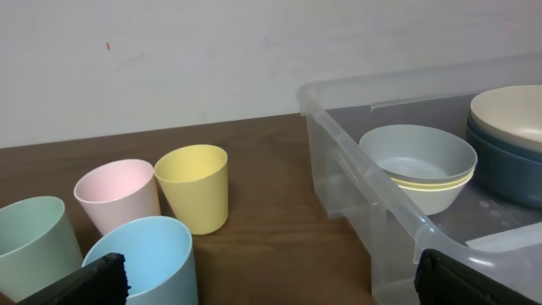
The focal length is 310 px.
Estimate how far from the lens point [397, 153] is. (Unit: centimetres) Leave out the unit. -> 38.8
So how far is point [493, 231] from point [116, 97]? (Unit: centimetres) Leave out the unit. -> 60.8
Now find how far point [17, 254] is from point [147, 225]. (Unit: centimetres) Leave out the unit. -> 9.8
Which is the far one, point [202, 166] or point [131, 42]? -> point [131, 42]
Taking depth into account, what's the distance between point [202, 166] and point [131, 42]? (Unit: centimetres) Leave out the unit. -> 31.5
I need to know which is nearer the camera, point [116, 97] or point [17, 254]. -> point [17, 254]
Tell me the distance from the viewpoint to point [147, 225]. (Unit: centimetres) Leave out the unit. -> 24.7
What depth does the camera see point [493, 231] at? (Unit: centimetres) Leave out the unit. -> 31.5
